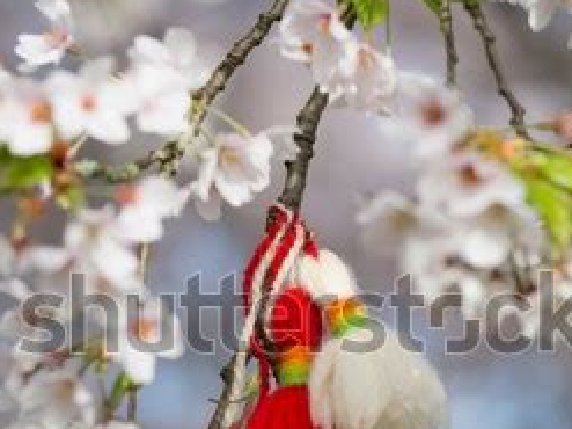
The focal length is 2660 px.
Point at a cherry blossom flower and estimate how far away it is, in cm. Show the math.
Pixel: (165, 80)
Edges: (156, 133), (174, 26)
Size in pixels = √((174 − 156)² + (133 − 26)²) = 109 px
True size ≈ 3.1 cm
Distance = focal length × true size / size in pixels = 2660 × 3.1 / 109 = 75.7 cm
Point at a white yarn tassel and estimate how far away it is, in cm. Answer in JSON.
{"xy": [367, 372], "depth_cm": 81.8}
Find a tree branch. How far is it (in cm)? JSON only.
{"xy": [204, 93], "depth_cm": 81.7}
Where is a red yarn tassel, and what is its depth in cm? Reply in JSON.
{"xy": [290, 423], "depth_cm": 83.5}
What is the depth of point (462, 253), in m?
0.702
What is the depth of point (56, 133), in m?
0.741
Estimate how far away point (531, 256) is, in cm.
72.4
